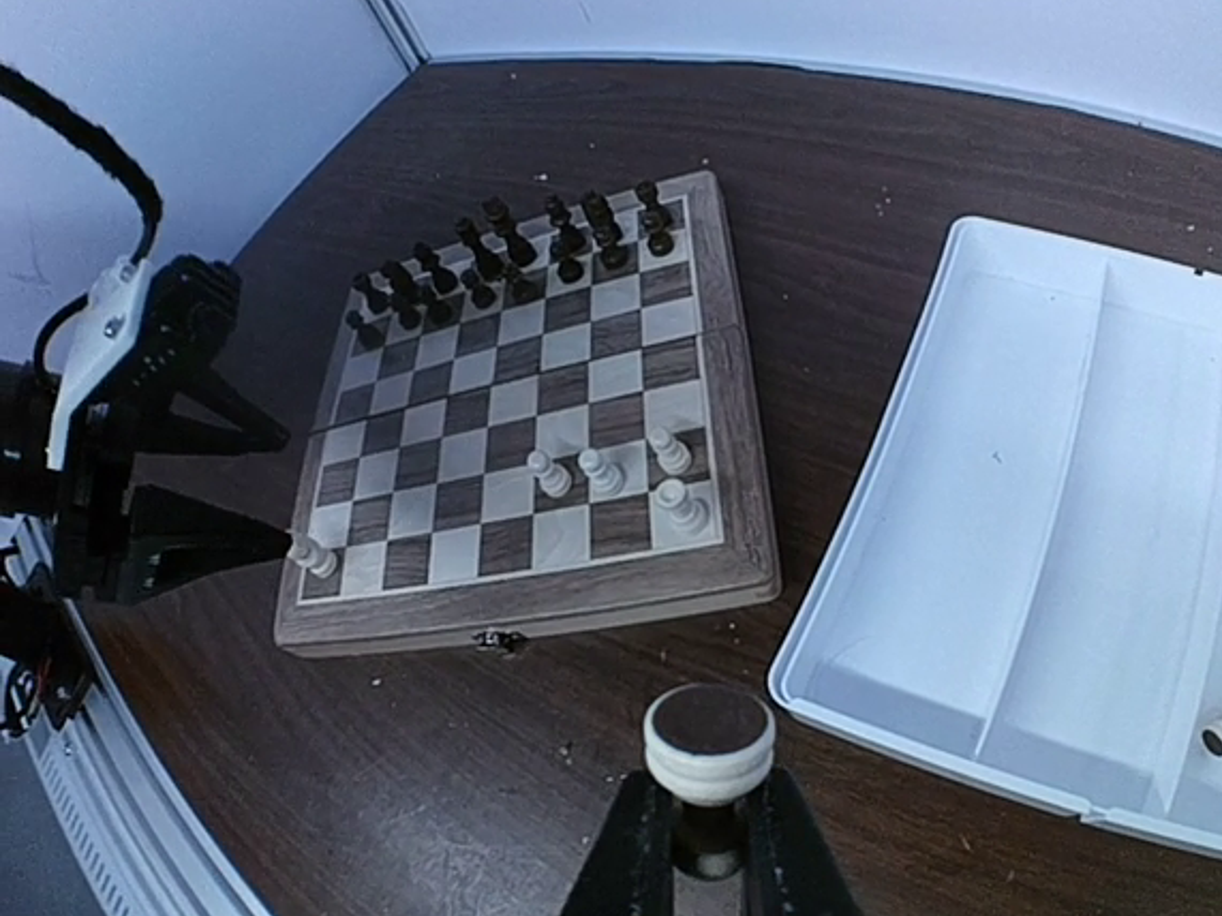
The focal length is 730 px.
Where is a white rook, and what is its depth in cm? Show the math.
Location: (688, 512)
Opposite edges: (660, 484), (702, 527)
Span in the image = sqrt((702 - 660)^2 + (527 - 484)^2) = 60 px
Real span: about 2.9 cm
Distance = focal length * real span / span in the image = 730 * 2.9 / 60 = 35.3 cm
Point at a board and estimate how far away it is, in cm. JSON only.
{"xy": [459, 555], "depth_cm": 35.5}
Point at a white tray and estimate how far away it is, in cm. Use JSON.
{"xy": [1043, 598], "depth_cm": 28.7}
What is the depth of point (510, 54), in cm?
73.1
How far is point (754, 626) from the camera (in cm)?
32.1
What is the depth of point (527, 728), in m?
0.320
